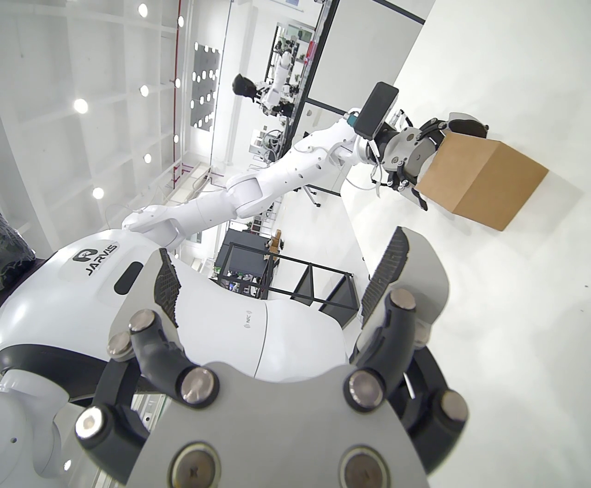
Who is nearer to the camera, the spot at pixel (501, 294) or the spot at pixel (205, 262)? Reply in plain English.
The spot at pixel (501, 294) is closest.

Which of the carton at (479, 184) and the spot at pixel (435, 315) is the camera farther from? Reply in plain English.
The carton at (479, 184), it's more distant.

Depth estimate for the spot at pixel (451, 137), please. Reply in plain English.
10.4 inches from the camera.

